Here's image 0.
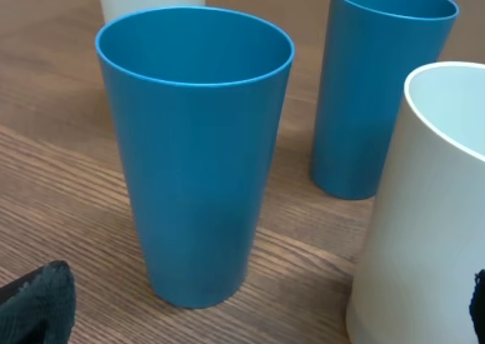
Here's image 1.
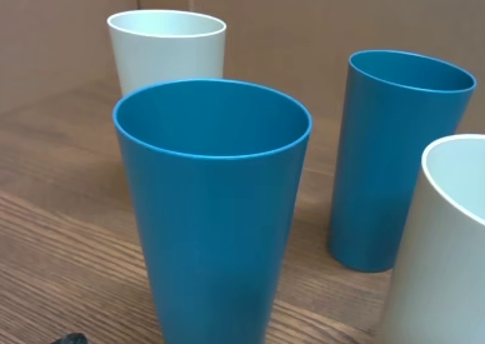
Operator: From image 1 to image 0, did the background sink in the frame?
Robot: no
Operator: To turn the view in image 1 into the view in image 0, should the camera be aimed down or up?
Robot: down
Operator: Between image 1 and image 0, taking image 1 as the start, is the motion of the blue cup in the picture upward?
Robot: yes
